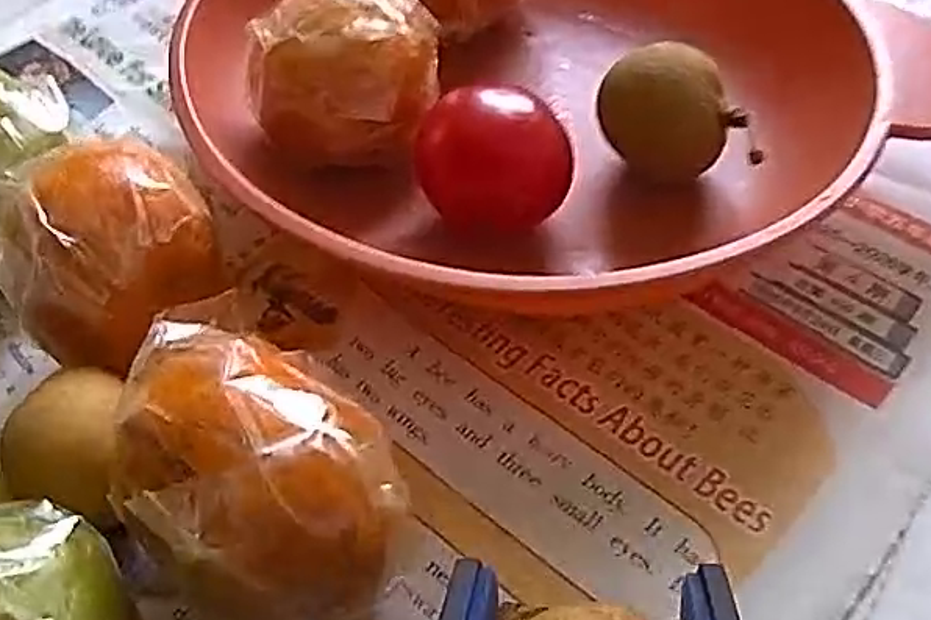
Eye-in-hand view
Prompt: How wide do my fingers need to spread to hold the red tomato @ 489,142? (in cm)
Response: 2.8 centimetres

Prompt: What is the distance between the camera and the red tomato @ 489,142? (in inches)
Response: 6.4 inches

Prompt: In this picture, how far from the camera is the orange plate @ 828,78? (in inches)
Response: 7.2 inches

